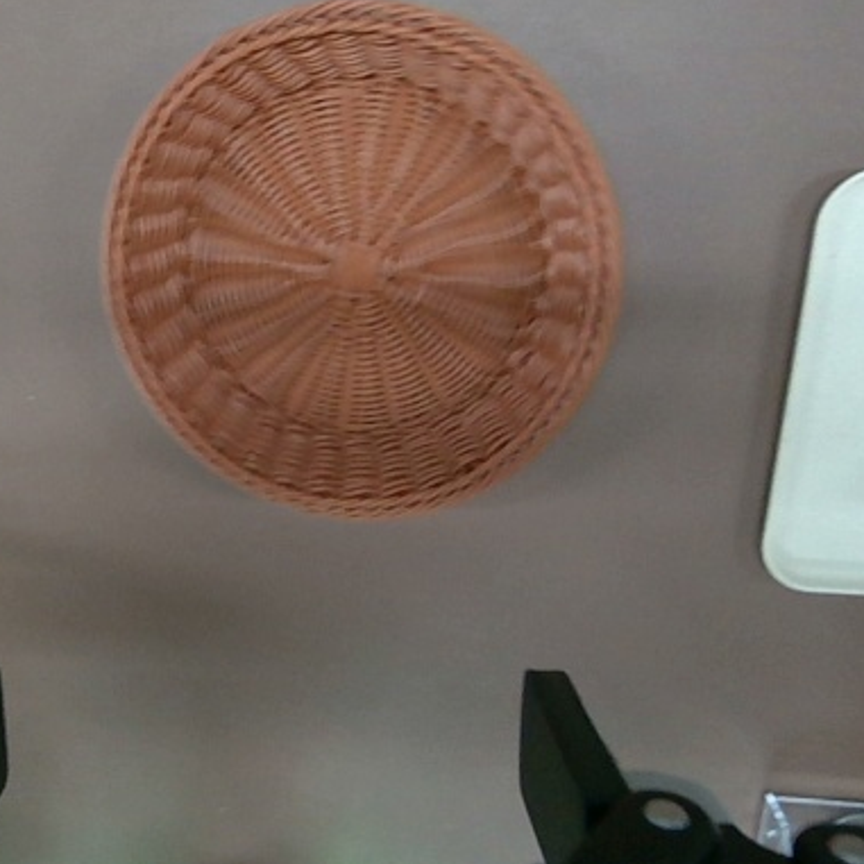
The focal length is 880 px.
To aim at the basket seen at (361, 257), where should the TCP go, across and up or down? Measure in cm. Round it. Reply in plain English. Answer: Move 3 centimetres to the right and 8 centimetres up to align with the basket.
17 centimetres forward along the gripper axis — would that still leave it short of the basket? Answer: Yes.
